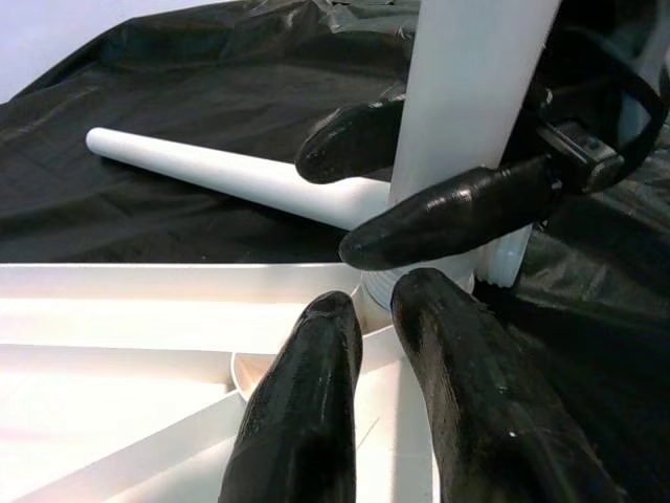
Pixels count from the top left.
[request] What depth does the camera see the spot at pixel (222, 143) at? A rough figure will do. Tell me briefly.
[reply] That's 36 cm.
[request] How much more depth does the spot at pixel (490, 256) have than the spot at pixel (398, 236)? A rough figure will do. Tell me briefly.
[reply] 8 cm behind.
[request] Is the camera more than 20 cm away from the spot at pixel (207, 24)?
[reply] yes
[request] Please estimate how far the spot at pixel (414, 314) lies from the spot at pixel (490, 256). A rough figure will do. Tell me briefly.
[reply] Around 14 cm.
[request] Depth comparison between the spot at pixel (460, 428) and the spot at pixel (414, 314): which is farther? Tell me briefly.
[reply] The spot at pixel (414, 314) is more distant.
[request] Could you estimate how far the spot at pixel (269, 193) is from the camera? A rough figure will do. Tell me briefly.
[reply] It's roughly 28 cm from the lens.
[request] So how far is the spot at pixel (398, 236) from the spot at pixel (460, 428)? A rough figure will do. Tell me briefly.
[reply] It's about 8 cm.
